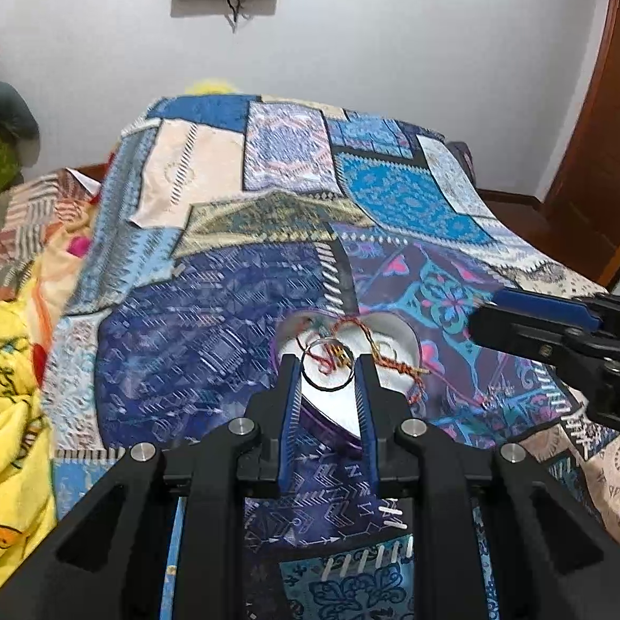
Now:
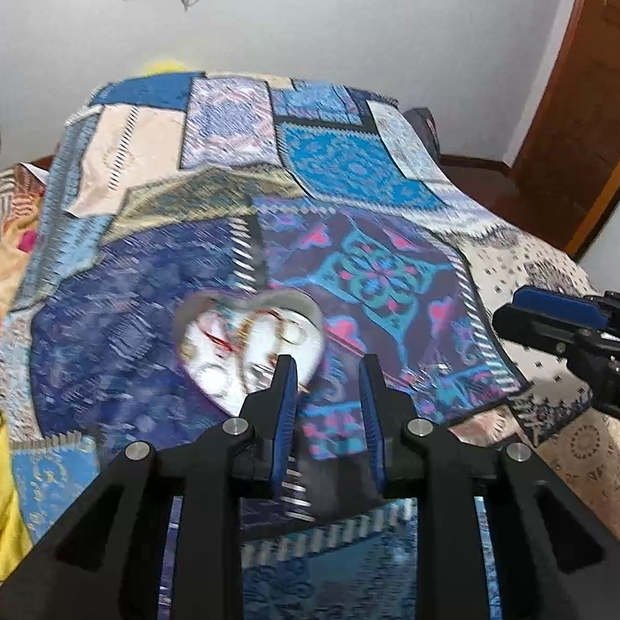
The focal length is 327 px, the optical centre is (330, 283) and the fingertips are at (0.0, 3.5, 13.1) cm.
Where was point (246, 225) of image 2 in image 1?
[330, 250]
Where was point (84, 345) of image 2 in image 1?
[163, 356]
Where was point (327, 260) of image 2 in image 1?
[409, 288]
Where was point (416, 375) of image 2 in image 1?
[486, 396]
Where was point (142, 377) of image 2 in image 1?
[233, 392]
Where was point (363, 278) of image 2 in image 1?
[441, 306]
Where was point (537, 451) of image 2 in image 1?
[585, 464]
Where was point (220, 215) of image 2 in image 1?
[302, 239]
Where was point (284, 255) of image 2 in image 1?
[368, 281]
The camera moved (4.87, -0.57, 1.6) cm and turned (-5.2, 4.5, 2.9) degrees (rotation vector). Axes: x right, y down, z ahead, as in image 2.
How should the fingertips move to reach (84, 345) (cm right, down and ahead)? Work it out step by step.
Same point in image 1: (163, 356)
Lens distortion: too large to triangulate
Estimated depth ~ 18.4 cm
Right of the camera ~ -17.8 cm
Down from the camera ~ 4.5 cm
Offset = (right, down, depth) - fingertips = (-17.8, 4.5, 18.4) - (0.0, 3.5, 13.1) = (-17.8, 1.0, 5.3) cm
Is that point where the fingertips would close? no
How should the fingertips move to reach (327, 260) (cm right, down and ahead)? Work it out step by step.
Same point in image 1: (409, 288)
Lens distortion: small
With the camera's turn undone = (409, 288) rotated by (5.2, -4.5, -2.9) degrees = (382, 255)
Shift in x = 382 - 327 = 55 px
Pixels from centre = 382 - 330 = 52 px
Depth = (focal length * move right - pixels from centre * move ahead) / shift = (327 * 4.87 - 52 * 1.6) / 55 = (1592.49 - 83.2) / 55 = 1509.29 / 55 = 27.4 cm
Right of the camera = (x - centre x) * depth / focal length = (327 - 330) * 27.4 / 327 = -0.3 cm
Down from the camera = (y - centre y) * depth / focal length = (260 - 283) * 27.4 / 327 = -1.9 cm
Offset = (right, down, depth) - fingertips = (-0.3, -1.9, 27.4) - (0.0, 3.5, 13.1) = (-0.3, -5.4, 14.3) cm
Is that point where the fingertips would close? no
